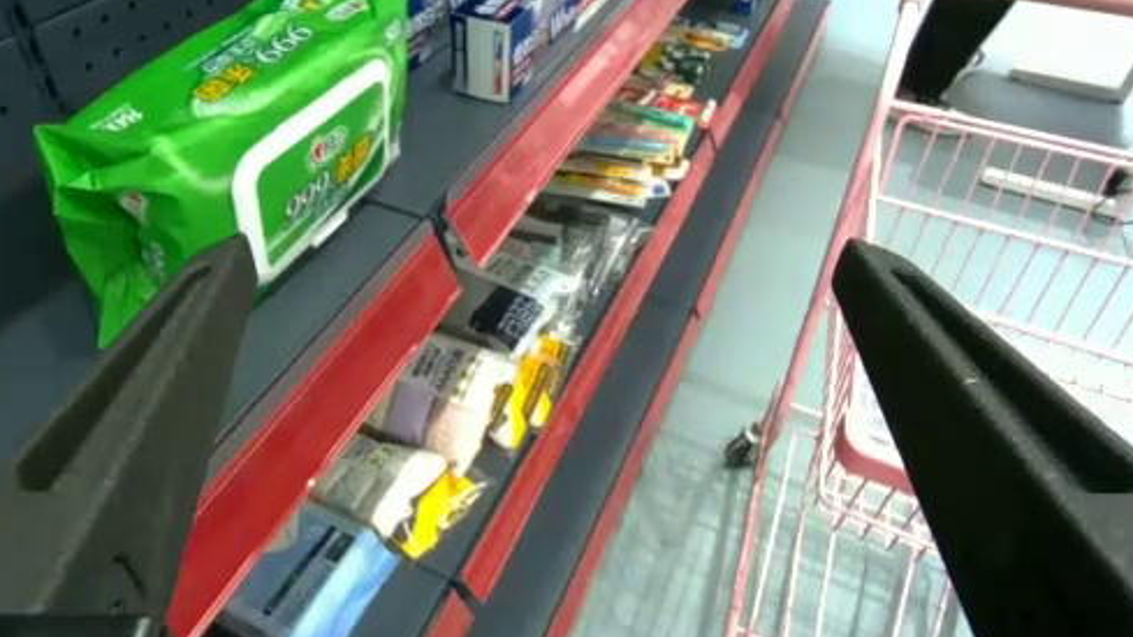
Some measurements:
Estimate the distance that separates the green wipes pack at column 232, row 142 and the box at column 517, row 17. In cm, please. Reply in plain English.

The green wipes pack at column 232, row 142 and the box at column 517, row 17 are 24.1 cm apart.

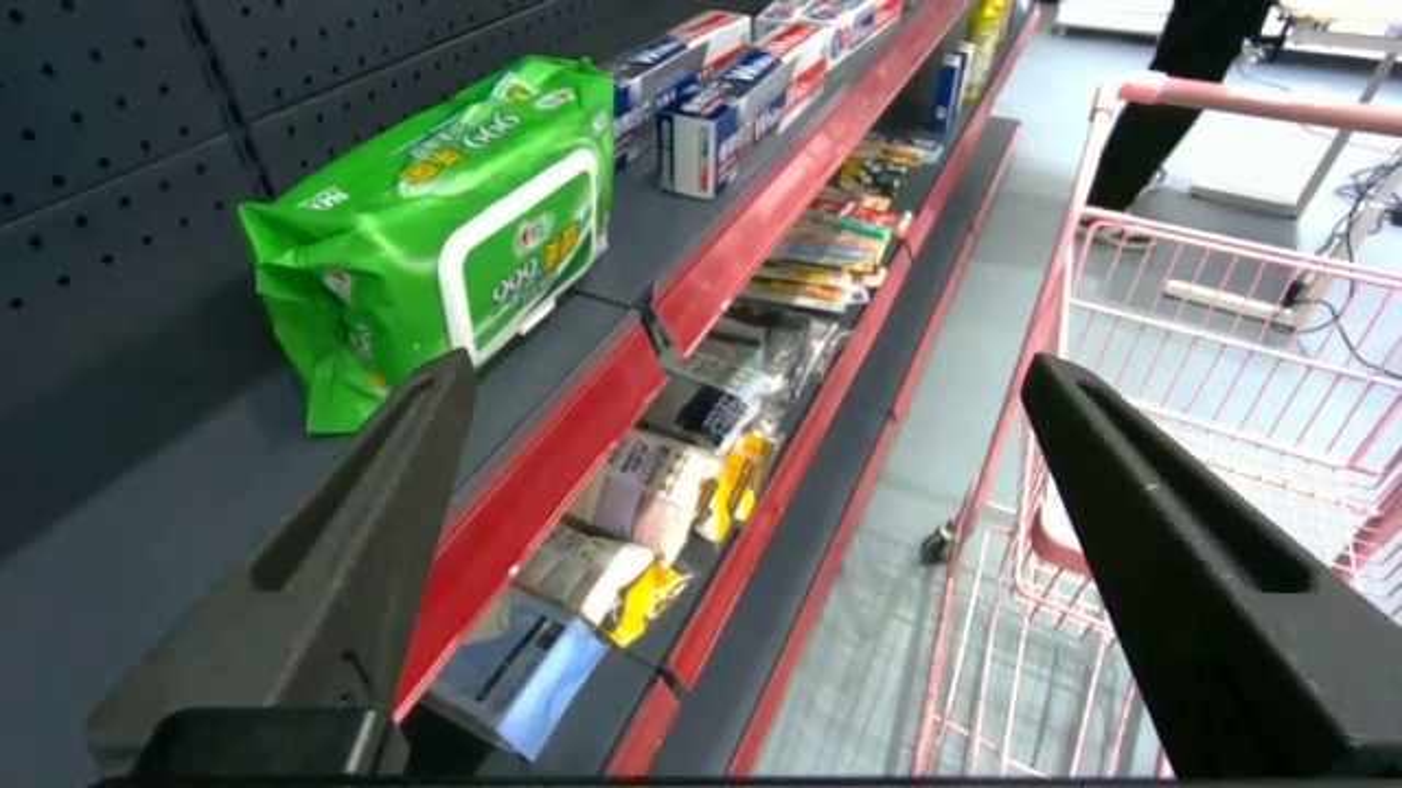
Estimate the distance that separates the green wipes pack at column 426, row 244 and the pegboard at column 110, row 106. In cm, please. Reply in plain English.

The green wipes pack at column 426, row 244 and the pegboard at column 110, row 106 are 31.1 cm apart.

